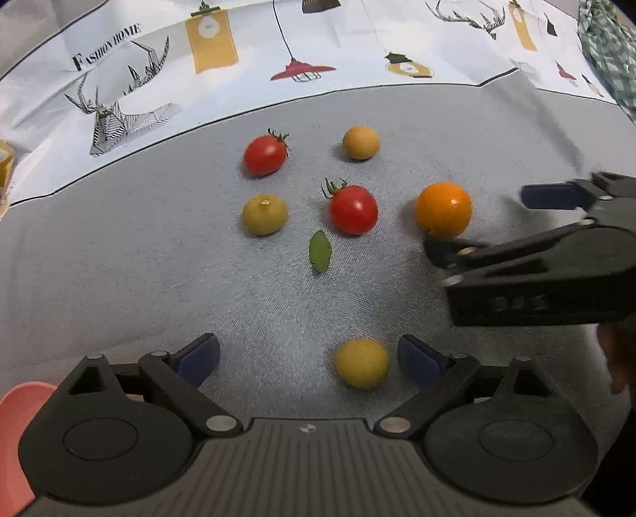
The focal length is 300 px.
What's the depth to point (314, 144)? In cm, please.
~23.5cm
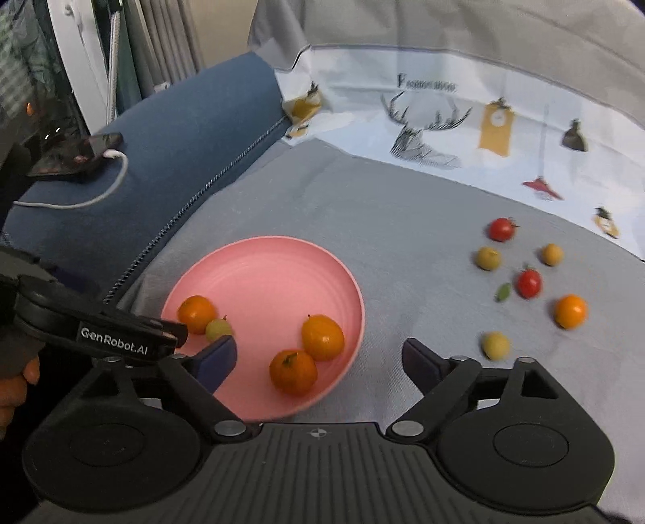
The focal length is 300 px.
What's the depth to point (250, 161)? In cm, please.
~48.2cm
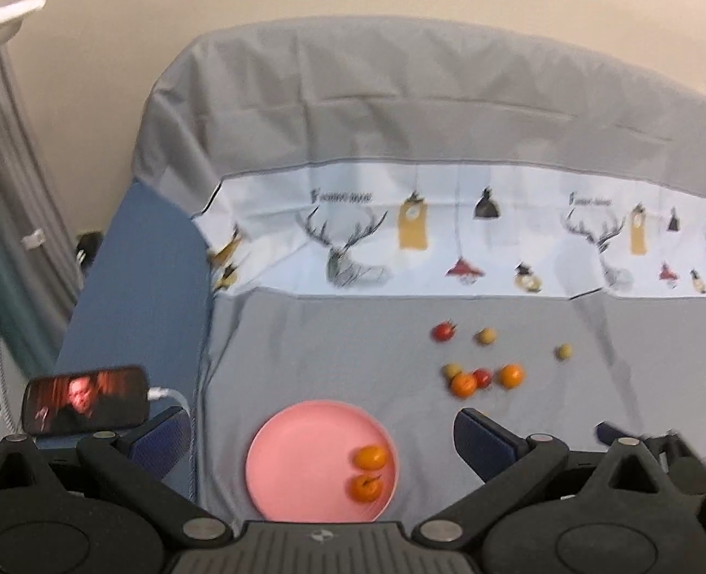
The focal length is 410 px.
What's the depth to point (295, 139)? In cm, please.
~71.9cm
